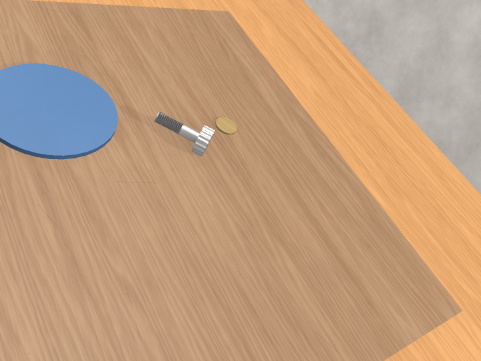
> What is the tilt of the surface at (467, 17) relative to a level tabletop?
90 degrees
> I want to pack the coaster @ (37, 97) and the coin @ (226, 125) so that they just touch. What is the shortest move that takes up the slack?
8.8 cm
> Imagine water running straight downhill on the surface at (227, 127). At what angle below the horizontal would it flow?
0 degrees
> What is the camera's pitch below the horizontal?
43 degrees
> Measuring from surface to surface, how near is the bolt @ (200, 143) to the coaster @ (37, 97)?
2.8 cm
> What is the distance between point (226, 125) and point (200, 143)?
5.9 cm
